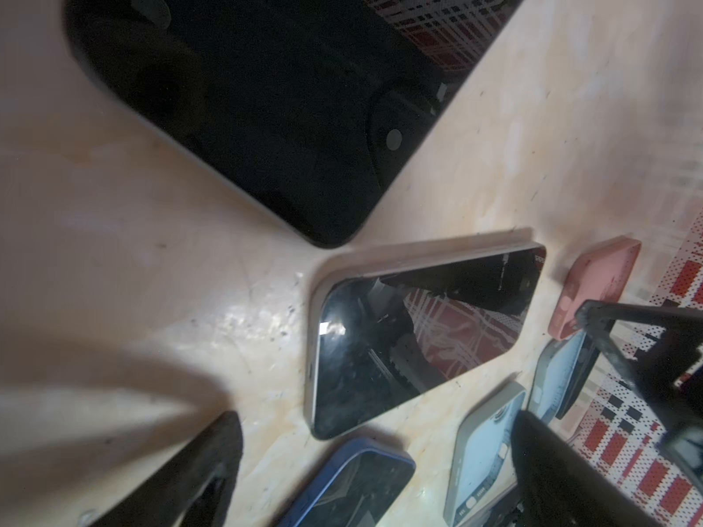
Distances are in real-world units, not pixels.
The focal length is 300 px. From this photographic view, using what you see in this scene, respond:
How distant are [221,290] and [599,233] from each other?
0.948 feet

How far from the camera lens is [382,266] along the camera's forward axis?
115mm

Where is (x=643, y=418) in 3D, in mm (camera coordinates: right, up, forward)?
(593, -295, 555)

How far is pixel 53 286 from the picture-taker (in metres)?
0.068

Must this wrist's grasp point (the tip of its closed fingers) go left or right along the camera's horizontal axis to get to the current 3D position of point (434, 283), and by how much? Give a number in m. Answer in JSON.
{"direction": "right", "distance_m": 0.029}

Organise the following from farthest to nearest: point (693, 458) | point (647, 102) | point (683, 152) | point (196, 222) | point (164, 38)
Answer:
point (683, 152) > point (647, 102) > point (693, 458) > point (196, 222) > point (164, 38)

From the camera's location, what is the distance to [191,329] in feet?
0.281

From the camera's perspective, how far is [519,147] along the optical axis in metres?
0.133

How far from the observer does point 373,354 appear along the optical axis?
4.74 inches

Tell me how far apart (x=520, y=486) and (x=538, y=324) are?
7.26 inches

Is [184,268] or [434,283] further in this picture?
[434,283]

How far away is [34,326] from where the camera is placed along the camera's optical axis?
69 mm

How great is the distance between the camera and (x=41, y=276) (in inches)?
2.59

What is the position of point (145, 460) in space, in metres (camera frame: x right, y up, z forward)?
(-0.060, -0.054, 0.094)

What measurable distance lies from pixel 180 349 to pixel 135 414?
21mm

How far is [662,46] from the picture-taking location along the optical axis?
0.172 m

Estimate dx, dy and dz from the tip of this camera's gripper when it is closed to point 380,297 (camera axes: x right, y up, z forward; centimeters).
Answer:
(0.4, 3.8, 1.6)

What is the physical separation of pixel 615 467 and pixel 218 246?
0.875 metres

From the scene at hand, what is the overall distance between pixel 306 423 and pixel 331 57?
118 mm

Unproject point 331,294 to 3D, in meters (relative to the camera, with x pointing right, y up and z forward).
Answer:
(-0.006, -0.009, 0.098)

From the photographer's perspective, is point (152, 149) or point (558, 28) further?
point (558, 28)

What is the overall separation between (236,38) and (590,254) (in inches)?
11.25

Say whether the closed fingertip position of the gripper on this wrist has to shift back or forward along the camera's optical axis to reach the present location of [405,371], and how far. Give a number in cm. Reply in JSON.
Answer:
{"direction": "forward", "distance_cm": 4.2}

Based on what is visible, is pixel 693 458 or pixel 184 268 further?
pixel 693 458

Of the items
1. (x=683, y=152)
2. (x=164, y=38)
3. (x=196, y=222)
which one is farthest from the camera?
(x=683, y=152)

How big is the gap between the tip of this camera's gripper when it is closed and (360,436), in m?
0.062

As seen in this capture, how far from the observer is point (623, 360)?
18.7 cm
